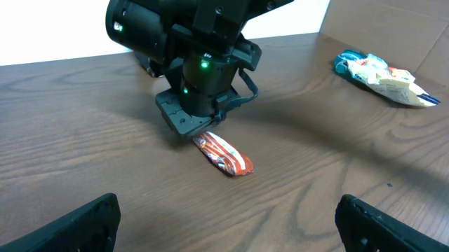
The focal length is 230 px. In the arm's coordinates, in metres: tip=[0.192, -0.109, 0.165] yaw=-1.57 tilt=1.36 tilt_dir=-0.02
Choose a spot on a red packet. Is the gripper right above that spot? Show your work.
Red packet: pixel (231, 161)
Going straight down, the gripper lands: below the picture
Gap right in the picture ~ 0.029 m
Gap up in the picture ~ 0.169 m
Picture right, in the arm's axes = (cos(yaw), sin(yaw)) = (cos(-1.57), sin(-1.57)) = (0.001, -1.000)
Picture up, in the arm's axes = (-sin(yaw), cos(yaw)) = (1.000, 0.001)
Move = gap right * picture right + gap up * picture up = 0.029 * (0.001, -1.000) + 0.169 * (1.000, 0.001) = (0.169, -0.029) m
Goal = tip + move = (0.192, -0.109) + (0.169, -0.029) = (0.361, -0.138) m
Distance to move = sqrt(0.169**2 + (-0.029)**2) = 0.171 m
Lined up (within 0.02 m)? 0.171 >= 0.02, so no
